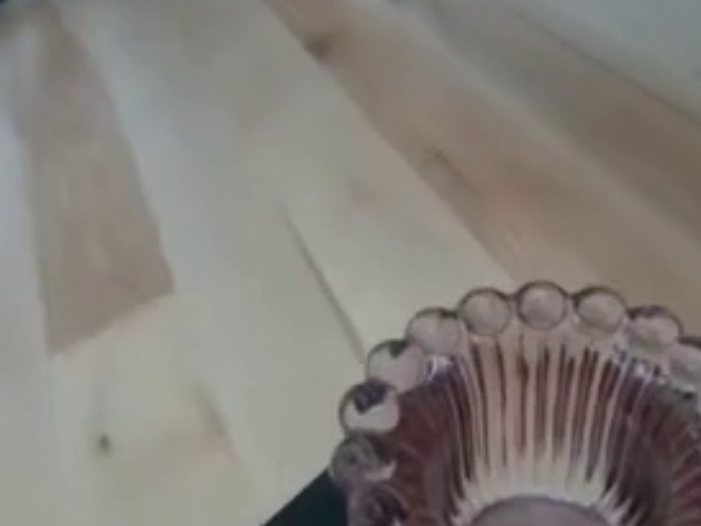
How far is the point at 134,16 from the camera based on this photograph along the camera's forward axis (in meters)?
0.488

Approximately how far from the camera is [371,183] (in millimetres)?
283

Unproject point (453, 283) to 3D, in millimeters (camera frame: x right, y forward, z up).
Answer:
(29, 232, -6)

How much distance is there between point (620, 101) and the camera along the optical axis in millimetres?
265

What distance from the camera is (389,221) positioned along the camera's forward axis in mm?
264

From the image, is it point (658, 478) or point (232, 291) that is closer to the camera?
point (658, 478)

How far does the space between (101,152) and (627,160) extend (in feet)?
0.757

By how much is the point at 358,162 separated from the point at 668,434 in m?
0.225

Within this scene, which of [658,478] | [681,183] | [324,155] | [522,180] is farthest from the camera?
[324,155]

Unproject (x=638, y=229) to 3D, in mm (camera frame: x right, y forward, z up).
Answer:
(78, 220, 9)

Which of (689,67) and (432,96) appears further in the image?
(432,96)

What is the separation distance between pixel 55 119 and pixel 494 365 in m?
0.376

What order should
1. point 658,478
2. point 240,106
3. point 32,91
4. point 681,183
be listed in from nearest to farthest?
point 658,478 < point 681,183 < point 240,106 < point 32,91

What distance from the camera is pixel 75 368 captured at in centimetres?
26.9

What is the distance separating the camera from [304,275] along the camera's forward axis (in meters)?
0.260

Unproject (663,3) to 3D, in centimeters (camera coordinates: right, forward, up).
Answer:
(11.4, 29.8, 9.4)

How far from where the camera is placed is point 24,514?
23.0 centimetres

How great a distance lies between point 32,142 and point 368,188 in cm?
20.2

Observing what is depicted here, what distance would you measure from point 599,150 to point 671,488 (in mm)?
189

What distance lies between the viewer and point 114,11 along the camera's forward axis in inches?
19.84

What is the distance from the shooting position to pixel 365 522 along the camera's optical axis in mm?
72

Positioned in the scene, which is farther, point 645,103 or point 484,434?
point 645,103

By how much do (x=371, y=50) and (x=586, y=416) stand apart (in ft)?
0.944
